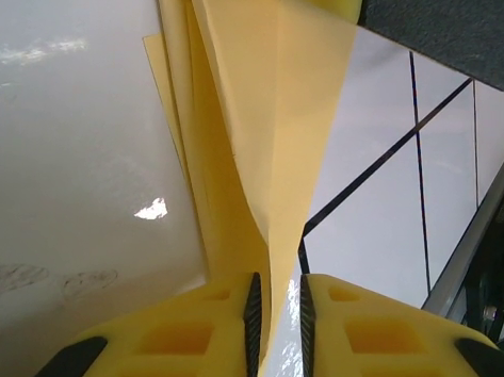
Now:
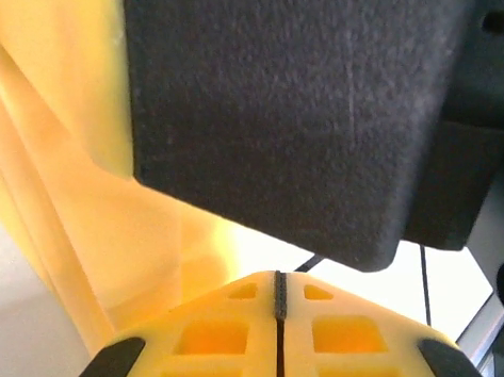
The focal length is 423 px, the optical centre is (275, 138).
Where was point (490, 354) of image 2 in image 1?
[465, 286]
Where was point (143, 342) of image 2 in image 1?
on the gripper
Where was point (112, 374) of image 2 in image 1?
on the gripper
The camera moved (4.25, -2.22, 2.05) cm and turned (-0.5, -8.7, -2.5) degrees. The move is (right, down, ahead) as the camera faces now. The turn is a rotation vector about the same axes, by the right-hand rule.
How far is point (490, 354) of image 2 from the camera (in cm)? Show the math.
Same point in image 1: (465, 286)
Lens distortion: small
Without the rotation = (465, 286) rotated by (0.5, 8.7, 2.5) degrees = (540, 304)
Shift in x = 540 - 490 = 50 px
Pixels from centre = 540 - 275 = 265 px
Depth = (focal length × move right - pixels from centre × move ahead) / shift = (423 × 4.25 - 265 × 2.05) / 50 = (1797.75 - 543.25) / 50 = 1254.5 / 50 = 25.1 cm
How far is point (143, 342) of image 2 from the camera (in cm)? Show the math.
Same point in image 1: it moves with the camera, so can't triangulate
Depth by eye ≈ 6.2 cm
